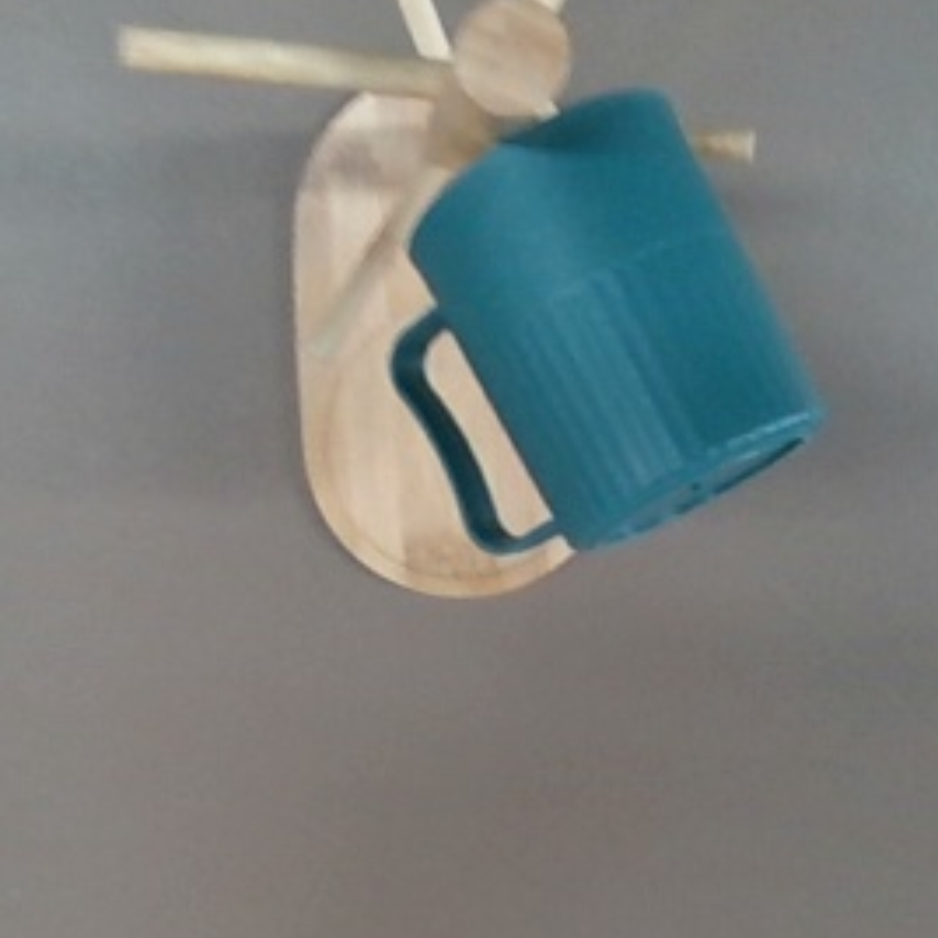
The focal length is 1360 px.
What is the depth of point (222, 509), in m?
0.602
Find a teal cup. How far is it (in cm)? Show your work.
Pixel: (582, 264)
Edges: (488, 156), (668, 516)
Size in pixels = sqrt((668 - 488)^2 + (516 - 156)^2) = 402 px
Physical size ≈ 10.2 cm
Depth = focal length * physical size / size in pixels = 1360 * 10.2 / 402 = 34.5 cm
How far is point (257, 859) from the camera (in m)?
0.648
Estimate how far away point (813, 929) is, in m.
0.664
